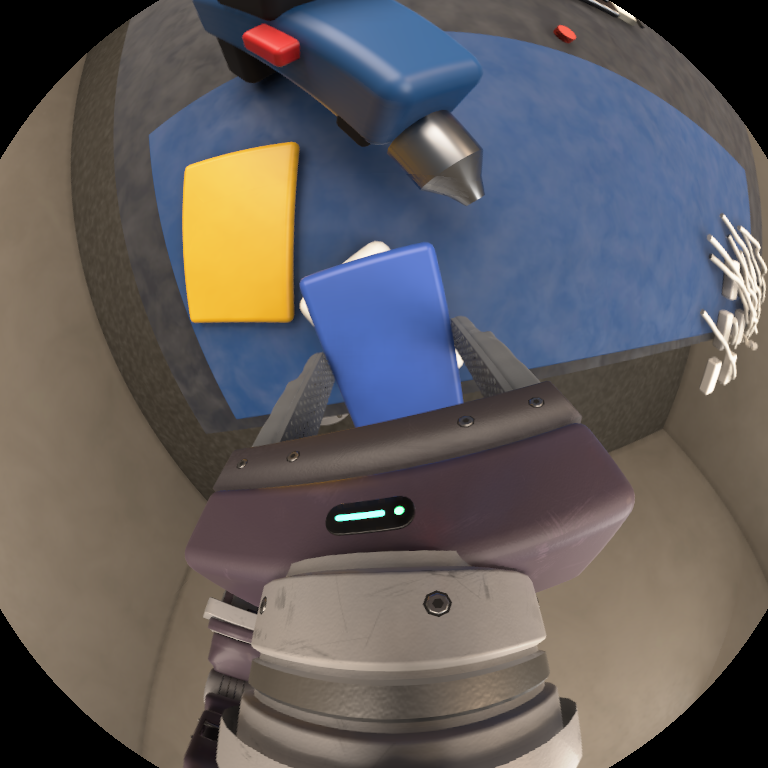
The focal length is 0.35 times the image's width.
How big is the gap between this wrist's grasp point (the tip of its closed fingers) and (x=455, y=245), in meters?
0.13

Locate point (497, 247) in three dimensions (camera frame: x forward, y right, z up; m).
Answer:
(0.218, 0.109, 0.131)

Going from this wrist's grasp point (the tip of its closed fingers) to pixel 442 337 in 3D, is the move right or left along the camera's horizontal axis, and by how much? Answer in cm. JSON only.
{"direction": "right", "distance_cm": 3.5}

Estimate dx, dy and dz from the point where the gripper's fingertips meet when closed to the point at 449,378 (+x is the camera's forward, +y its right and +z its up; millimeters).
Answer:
(6, 43, -20)

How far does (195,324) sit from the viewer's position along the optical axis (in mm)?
255

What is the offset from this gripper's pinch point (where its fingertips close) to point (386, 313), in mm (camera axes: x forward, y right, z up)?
(-18, -3, 21)

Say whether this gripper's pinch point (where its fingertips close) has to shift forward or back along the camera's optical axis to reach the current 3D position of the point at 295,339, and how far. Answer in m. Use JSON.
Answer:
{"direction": "forward", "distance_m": 0.084}

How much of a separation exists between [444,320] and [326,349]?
8.1cm

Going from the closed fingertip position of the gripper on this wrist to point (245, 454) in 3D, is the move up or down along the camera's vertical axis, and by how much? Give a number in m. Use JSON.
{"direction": "down", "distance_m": 0.048}

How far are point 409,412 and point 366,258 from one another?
0.12 meters

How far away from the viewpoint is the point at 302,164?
179 mm

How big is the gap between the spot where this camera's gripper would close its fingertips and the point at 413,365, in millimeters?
20

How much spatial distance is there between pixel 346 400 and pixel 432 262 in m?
0.12

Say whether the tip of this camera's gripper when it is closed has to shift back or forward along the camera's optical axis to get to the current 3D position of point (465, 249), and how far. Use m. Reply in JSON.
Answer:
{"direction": "forward", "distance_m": 0.037}

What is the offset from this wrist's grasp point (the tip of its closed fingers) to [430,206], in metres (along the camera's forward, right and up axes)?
(0.018, 0.038, 0.136)

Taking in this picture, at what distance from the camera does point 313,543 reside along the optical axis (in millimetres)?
47

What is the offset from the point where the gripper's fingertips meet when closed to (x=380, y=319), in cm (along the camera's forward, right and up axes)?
(-1.6, -0.6, 1.8)

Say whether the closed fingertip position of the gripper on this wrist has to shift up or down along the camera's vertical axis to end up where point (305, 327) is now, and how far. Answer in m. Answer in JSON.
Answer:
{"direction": "up", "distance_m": 0.034}

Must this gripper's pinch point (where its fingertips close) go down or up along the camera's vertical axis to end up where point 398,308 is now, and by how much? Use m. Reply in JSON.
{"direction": "up", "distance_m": 0.024}

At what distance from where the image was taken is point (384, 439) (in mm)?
71
